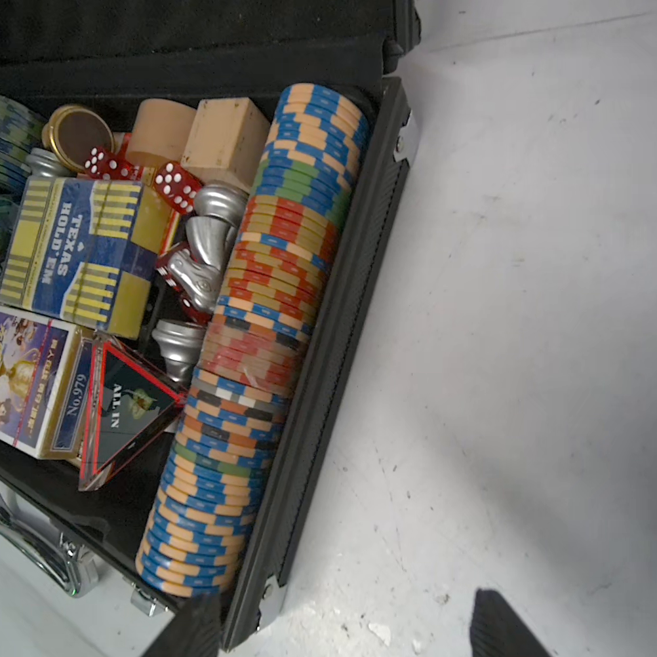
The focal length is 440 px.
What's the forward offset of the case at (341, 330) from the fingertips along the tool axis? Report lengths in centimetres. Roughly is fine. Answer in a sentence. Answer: The gripper's remaining advance to be level with the case at (341, 330) is 9 cm.
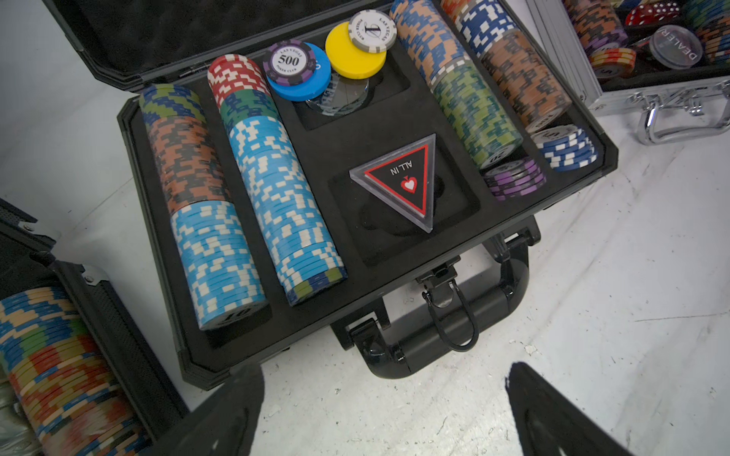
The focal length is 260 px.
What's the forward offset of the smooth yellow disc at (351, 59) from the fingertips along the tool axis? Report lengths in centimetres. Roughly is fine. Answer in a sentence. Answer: The gripper's remaining advance to be level with the smooth yellow disc at (351, 59) is 17 cm.
